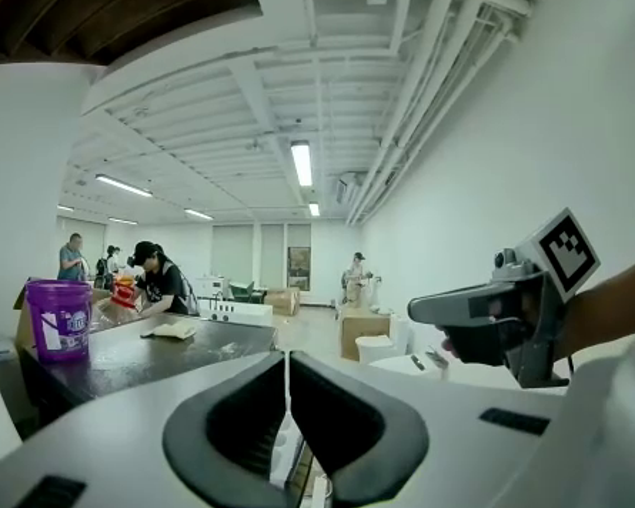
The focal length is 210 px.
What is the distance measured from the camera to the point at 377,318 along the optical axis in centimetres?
290.7

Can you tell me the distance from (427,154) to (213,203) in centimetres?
424.6

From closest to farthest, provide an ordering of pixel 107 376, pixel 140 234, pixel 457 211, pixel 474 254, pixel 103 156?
pixel 107 376 → pixel 474 254 → pixel 457 211 → pixel 103 156 → pixel 140 234

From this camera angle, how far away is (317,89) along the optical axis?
4.578 ft

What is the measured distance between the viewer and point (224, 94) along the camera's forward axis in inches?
62.76

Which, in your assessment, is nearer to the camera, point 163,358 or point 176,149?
point 163,358

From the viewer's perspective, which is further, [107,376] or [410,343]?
[410,343]

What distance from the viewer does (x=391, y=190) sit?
3396mm

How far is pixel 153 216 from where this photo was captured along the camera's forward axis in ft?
13.877

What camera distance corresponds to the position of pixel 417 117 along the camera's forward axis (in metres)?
1.546

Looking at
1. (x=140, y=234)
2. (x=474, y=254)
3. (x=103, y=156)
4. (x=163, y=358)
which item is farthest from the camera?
(x=140, y=234)

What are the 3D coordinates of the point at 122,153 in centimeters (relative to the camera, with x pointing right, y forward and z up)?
(-273.2, 214.6, 146.0)

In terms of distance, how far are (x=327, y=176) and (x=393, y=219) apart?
1.352m

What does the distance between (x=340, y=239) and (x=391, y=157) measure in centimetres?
287.9

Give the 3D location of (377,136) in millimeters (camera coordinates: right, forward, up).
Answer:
(685, 2194, 1284)

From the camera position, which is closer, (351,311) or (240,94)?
(240,94)

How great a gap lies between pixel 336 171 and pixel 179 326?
3.459 metres

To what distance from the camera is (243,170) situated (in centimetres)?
329.1

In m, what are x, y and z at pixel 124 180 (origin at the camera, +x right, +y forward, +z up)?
(-3.541, 2.947, 1.394)

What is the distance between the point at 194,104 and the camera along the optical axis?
164.3 cm

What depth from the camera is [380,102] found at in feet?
6.080

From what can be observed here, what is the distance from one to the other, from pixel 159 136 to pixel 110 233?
143.02 inches

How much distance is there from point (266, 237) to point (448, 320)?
16.025 feet
